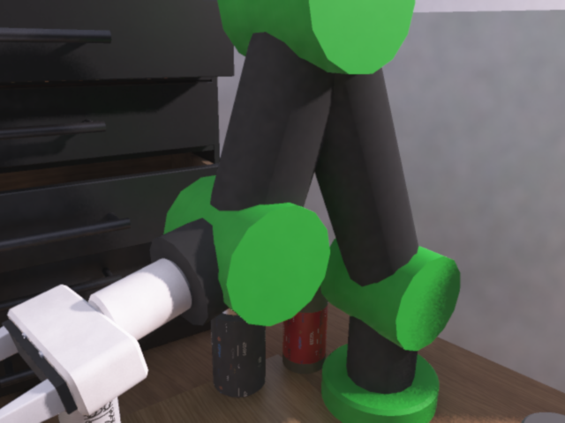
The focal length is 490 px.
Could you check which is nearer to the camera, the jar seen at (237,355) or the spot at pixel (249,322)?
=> The spot at pixel (249,322).
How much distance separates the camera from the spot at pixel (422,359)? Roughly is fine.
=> Approx. 0.59 metres.
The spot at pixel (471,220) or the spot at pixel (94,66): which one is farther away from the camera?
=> The spot at pixel (471,220).
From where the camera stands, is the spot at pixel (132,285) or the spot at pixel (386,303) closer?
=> The spot at pixel (132,285).
